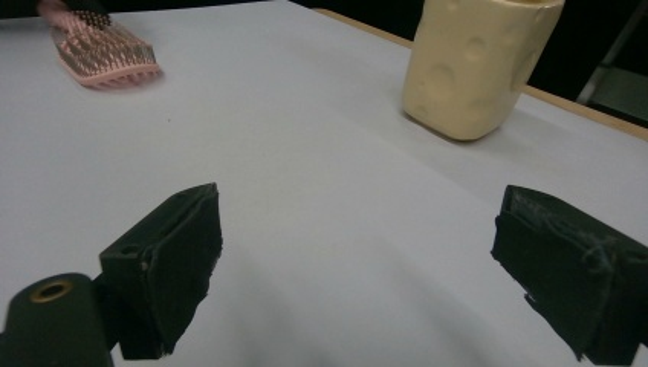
Comparing point x=350, y=42 with point x=289, y=172, the object at greater depth is point x=350, y=42.
Ranking point x=486, y=312 and point x=477, y=52 by depth, the farther comes out as point x=477, y=52.
Of point x=335, y=271 and point x=205, y=337, the camera is closer to point x=205, y=337.
The segment joining point x=335, y=271 and point x=350, y=42 has a length of 40 cm.
Point x=149, y=321 has a depth from the camera of 6 cm.
The segment joining point x=486, y=312 and point x=477, y=52 has a length of 18 cm.
